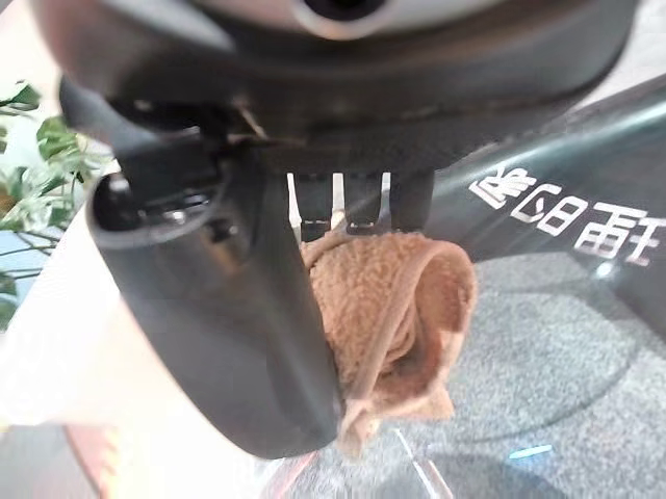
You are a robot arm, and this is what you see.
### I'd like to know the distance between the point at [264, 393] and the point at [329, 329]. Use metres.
0.029 m

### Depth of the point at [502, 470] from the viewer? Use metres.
0.114 m

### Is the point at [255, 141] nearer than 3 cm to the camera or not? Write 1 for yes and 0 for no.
0

